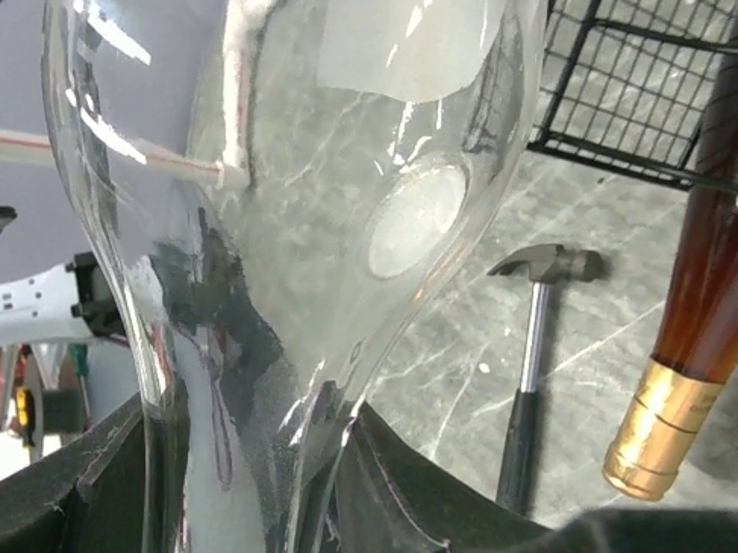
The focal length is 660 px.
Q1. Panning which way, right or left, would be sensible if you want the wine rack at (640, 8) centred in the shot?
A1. right

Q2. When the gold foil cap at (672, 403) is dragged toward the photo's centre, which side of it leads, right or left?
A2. left

